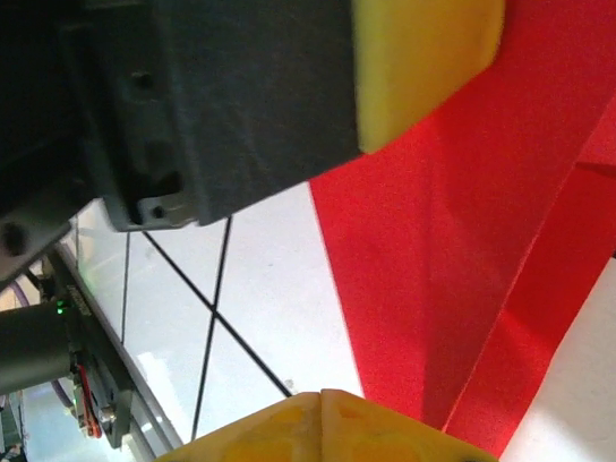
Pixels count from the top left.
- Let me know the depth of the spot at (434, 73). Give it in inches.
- 3.1 inches
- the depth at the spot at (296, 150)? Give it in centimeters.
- 7.9 centimeters
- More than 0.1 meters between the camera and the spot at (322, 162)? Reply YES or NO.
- NO
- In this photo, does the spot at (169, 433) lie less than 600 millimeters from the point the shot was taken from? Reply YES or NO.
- YES
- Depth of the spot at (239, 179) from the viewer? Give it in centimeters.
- 8.1 centimeters
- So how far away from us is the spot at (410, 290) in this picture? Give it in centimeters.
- 11.9 centimeters
